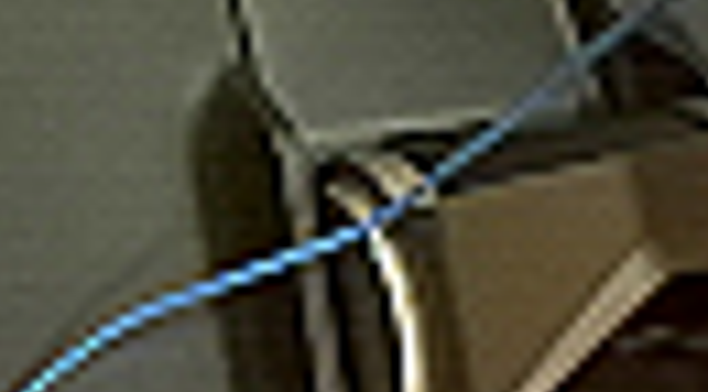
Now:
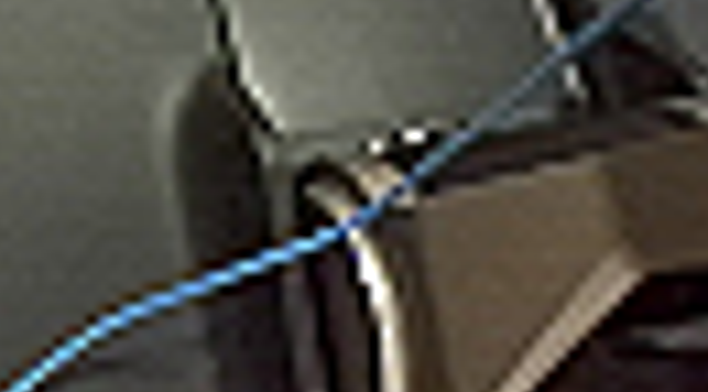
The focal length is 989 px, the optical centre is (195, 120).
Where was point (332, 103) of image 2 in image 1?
[352, 104]
